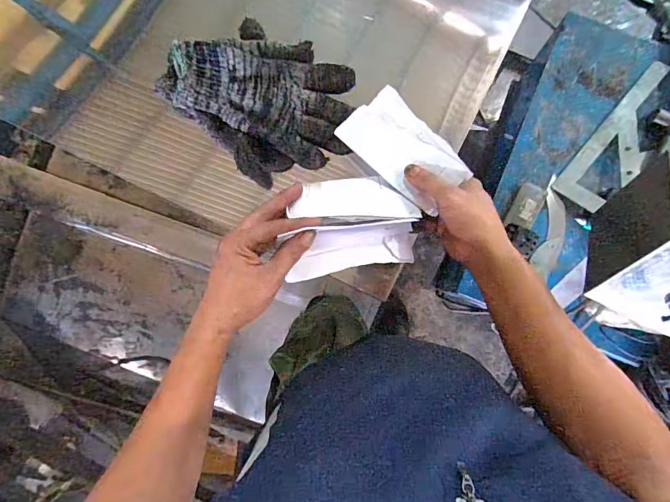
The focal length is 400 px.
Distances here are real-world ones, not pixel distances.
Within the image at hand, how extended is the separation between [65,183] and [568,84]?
157.3cm

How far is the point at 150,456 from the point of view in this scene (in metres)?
0.35

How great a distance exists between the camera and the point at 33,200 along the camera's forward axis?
4.886 ft

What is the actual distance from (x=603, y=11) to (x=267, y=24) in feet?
4.63

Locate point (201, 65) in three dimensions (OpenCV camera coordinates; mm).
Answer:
(-150, -212, 479)

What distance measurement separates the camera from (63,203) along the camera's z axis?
146.1 centimetres

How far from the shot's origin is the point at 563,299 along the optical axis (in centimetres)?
72.9

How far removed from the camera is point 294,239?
0.43 metres

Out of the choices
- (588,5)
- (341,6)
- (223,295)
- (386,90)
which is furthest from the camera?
(588,5)

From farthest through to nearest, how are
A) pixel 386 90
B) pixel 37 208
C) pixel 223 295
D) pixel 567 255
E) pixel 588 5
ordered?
pixel 37 208 > pixel 588 5 > pixel 567 255 > pixel 386 90 > pixel 223 295

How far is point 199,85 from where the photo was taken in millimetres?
482

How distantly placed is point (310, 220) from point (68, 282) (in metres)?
1.40

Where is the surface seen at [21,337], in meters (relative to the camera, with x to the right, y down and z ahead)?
(-1.117, 0.314, 1.554)

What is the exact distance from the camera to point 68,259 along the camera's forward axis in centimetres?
149.0

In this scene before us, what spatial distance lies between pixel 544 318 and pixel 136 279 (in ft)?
4.61

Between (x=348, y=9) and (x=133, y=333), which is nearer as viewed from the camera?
(x=348, y=9)

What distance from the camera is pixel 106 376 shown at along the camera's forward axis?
152.0 centimetres

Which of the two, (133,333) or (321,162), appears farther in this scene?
(133,333)

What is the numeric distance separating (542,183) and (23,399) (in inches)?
73.64

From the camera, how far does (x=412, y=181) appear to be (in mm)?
456

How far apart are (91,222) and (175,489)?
4.414 ft

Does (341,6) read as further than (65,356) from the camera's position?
No

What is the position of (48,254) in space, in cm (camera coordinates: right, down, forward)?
(-98.2, 1.4, 149.1)
